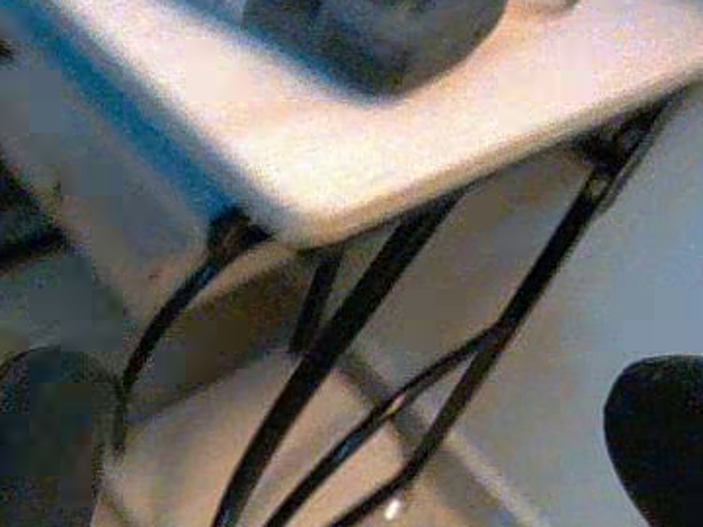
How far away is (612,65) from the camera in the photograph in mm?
389

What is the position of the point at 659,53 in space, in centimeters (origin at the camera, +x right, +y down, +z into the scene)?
(15.3, -10.4, 41.5)

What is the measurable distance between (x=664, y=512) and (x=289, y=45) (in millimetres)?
241

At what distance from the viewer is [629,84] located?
0.381 metres

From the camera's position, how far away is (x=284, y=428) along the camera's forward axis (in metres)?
0.520

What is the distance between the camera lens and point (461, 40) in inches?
12.43

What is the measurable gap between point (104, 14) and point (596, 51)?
22.8cm

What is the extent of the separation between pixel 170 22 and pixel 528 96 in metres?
0.150

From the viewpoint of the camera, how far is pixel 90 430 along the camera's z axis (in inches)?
3.51

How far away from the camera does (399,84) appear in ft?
0.969

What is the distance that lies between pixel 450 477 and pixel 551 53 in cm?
67.6

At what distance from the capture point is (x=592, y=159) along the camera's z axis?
631mm

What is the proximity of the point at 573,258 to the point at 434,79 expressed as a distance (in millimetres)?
447

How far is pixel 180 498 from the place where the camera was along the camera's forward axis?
0.879m

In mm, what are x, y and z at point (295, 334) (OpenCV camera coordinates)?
(-72, 92, 1001)

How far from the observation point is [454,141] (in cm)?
30.7

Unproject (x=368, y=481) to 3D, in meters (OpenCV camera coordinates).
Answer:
(0.019, 0.263, 0.947)
